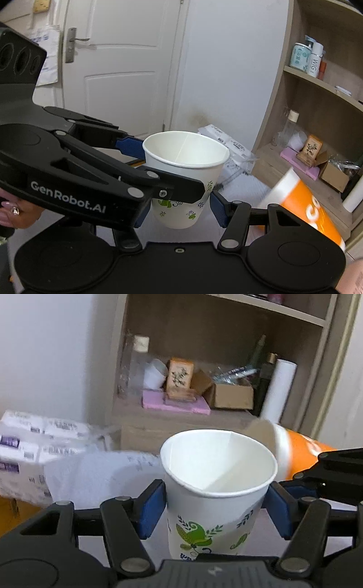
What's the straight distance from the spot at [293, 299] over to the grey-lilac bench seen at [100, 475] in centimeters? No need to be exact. Roughly 72 centimetres in a straight line.
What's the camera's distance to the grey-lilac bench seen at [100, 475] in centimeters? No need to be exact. 28 centimetres or so.
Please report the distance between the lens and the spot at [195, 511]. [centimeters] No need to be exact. That's 13 centimetres.
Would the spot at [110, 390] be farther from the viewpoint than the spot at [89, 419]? no
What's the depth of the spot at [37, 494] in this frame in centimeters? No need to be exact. Close to 70 centimetres.
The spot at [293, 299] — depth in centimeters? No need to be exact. It's 67 centimetres away.
